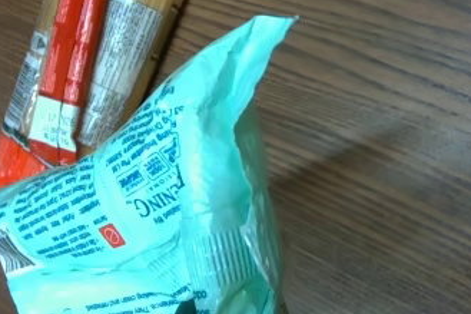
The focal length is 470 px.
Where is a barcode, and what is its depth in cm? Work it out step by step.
Pixel: (15, 260)
Edges: (2, 229), (20, 268)
Apparent span = √((20 − 2)² + (268 − 229)²) = 43 px
Actual span ≈ 1.1 cm
Distance from the camera = focal length × actual span ÷ apparent span = 470 × 1.1 ÷ 43 = 12.0 cm
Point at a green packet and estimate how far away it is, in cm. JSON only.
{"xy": [135, 231], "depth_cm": 10.2}
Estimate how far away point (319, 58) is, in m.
0.227
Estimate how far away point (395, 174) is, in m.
0.210
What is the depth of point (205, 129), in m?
0.085
